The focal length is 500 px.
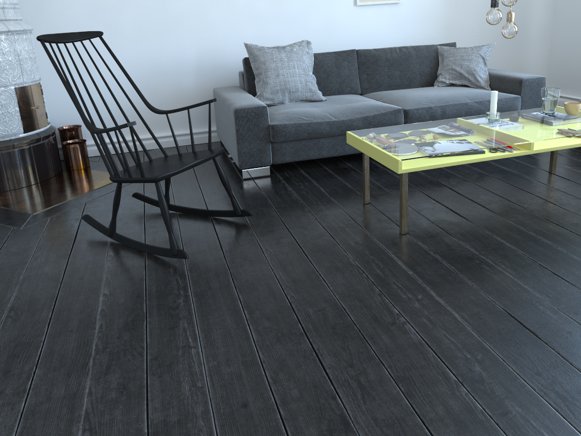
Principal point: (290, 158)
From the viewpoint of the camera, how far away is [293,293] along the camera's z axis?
193cm

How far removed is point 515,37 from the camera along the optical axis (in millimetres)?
4904

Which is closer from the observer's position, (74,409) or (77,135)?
(74,409)

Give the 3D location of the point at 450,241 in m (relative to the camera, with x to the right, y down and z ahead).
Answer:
(0.73, 0.38, 2.28)

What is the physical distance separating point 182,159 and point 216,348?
3.57ft

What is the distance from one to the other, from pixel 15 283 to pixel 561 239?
2.40 m

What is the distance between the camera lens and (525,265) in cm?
204

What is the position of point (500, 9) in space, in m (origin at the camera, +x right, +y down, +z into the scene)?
(2.01, -1.43, 4.78)

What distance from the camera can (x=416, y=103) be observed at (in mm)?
3531

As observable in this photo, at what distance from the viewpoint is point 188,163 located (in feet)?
7.61

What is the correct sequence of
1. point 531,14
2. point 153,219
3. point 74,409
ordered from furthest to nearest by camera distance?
point 531,14 → point 153,219 → point 74,409

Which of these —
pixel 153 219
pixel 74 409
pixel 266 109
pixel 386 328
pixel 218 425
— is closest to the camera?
pixel 218 425

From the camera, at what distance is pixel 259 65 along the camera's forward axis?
3683 mm

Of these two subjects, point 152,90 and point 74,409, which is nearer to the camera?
point 74,409

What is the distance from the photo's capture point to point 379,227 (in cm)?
247

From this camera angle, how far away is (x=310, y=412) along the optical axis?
1356 millimetres

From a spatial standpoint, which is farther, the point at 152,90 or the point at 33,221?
the point at 152,90

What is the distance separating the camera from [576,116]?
930 cm

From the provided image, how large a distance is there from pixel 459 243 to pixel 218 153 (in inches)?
48.1

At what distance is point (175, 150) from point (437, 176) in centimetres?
213

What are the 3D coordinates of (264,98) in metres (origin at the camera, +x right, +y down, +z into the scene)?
(-0.19, -0.44, 3.64)

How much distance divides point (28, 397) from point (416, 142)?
9.68m

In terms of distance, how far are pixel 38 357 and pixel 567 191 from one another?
269 centimetres
